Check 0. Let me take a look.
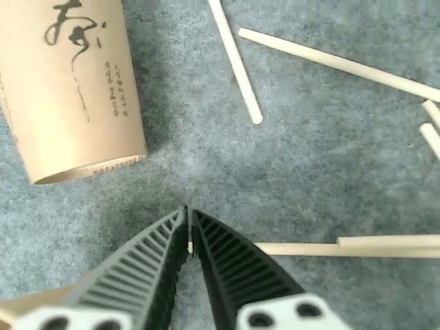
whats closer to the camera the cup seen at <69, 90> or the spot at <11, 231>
the cup seen at <69, 90>

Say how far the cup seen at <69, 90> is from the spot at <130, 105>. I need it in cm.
approx. 2.4 cm

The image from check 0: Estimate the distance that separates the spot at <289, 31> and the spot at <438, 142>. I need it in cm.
approx. 8.7 cm

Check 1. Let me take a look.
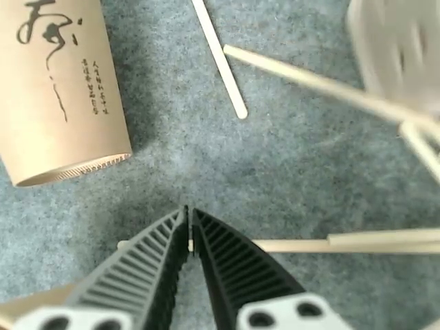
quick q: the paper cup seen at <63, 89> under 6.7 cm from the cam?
no

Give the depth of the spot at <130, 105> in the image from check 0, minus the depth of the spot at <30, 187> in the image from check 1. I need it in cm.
-3.4 cm

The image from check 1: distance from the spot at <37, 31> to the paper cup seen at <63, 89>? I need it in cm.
approx. 2.2 cm

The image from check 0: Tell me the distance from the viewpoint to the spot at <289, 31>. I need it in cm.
approx. 15.6 cm

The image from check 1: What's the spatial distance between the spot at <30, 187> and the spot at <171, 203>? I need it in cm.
approx. 7.7 cm

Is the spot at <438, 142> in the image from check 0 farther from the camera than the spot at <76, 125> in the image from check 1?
yes

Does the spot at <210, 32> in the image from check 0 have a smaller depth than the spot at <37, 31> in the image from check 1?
no

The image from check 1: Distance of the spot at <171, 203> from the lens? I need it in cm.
approx. 15.4 cm

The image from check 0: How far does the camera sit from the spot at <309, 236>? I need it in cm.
approx. 14.6 cm

